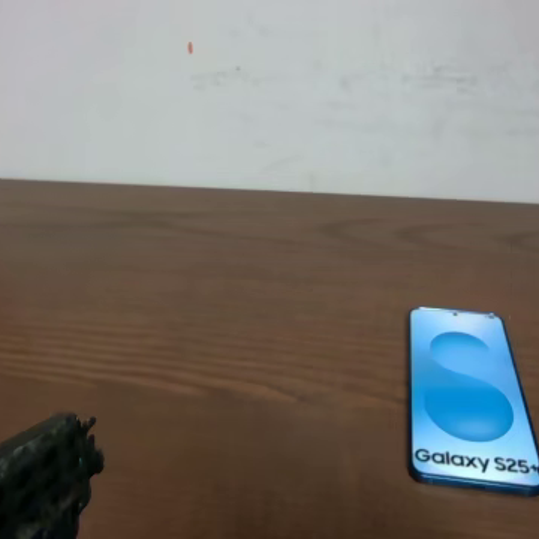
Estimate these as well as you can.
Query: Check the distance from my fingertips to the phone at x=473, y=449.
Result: 21.6 centimetres, roughly.
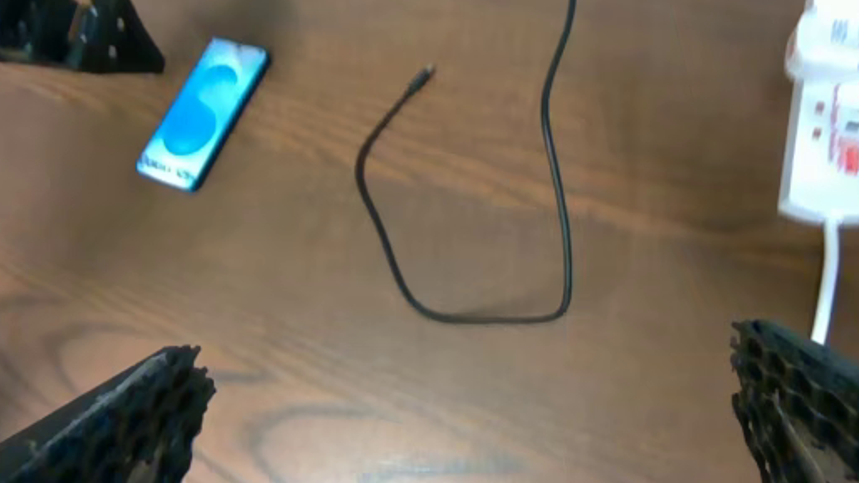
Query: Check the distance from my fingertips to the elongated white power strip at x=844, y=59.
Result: 41.3 centimetres, roughly.
